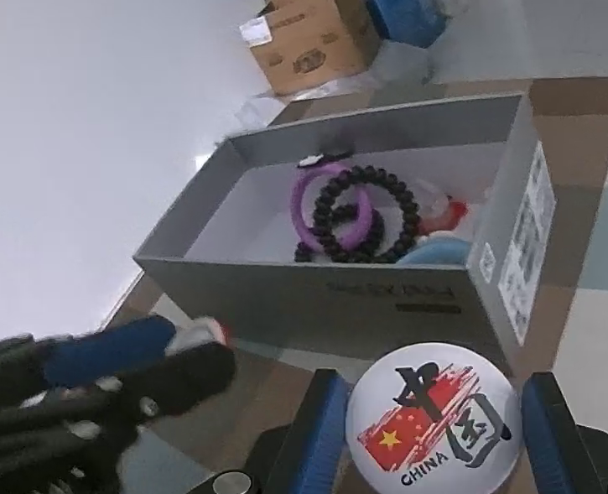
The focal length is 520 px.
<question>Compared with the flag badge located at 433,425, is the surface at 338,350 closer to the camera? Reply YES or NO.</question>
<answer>NO</answer>
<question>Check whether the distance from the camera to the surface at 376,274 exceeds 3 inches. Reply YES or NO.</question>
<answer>YES</answer>
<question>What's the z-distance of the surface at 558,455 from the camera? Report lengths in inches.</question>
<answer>Approximately 3.0 inches.</answer>
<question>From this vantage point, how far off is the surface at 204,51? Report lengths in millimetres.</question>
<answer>About 1176 millimetres.</answer>
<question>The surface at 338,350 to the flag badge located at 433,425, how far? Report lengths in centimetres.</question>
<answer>Estimated: 11.4 centimetres.</answer>
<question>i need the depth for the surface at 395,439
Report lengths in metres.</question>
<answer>0.109 metres.</answer>
